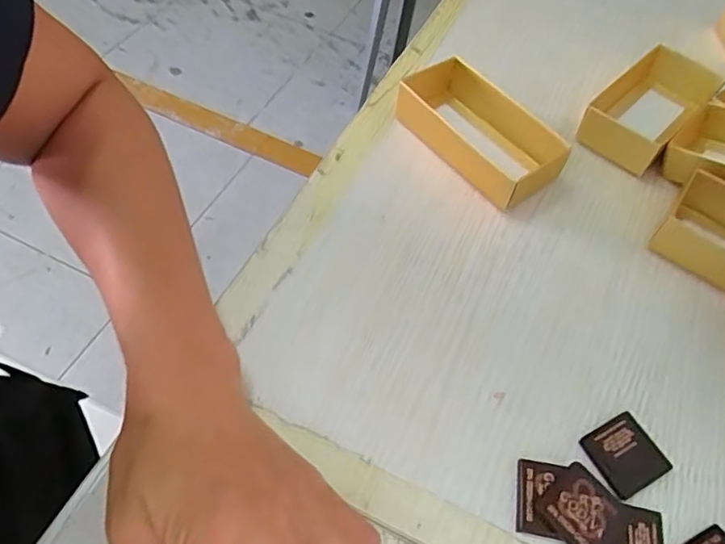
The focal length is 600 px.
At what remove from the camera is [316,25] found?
186.9 cm

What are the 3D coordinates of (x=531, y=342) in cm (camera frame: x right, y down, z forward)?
(9.7, 4.0, 34.2)

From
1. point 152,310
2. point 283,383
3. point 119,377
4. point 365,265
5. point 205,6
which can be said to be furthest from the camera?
point 205,6

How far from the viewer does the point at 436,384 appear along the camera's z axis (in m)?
0.322

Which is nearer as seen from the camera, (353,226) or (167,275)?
(167,275)

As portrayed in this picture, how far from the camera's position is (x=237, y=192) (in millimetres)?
1255

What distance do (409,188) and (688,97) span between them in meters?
0.273

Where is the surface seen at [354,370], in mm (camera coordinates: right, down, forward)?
(-4, 53, 318)

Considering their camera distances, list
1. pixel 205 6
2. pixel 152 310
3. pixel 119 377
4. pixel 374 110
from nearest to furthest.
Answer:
pixel 152 310
pixel 374 110
pixel 119 377
pixel 205 6

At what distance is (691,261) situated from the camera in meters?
0.378

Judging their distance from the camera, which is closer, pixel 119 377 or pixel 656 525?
pixel 656 525

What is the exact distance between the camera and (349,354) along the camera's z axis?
324 millimetres

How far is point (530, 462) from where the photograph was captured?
296mm

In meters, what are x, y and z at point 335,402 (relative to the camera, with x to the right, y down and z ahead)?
(-0.014, 0.067, 0.306)

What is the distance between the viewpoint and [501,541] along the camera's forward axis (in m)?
0.276

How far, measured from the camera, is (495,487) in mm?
289

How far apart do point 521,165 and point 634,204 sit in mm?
81

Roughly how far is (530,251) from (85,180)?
26.4 centimetres

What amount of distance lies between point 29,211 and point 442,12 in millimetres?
396

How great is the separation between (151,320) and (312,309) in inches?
3.76

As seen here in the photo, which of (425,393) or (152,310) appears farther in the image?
(425,393)

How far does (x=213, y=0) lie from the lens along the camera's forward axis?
1989 mm

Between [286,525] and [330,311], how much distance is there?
13.8 cm
